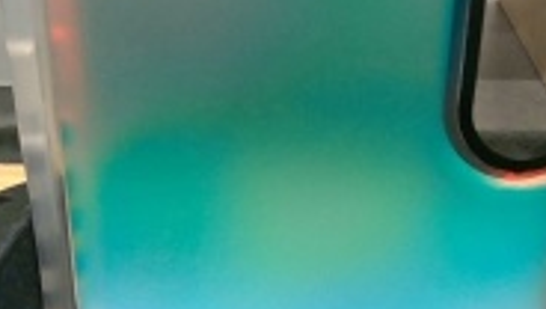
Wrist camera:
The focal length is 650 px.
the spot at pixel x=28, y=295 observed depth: 77 mm
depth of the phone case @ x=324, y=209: 76 mm
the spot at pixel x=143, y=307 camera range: 81 mm
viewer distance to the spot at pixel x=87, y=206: 76 mm
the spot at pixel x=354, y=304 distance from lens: 82 mm
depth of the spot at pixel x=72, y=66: 70 mm
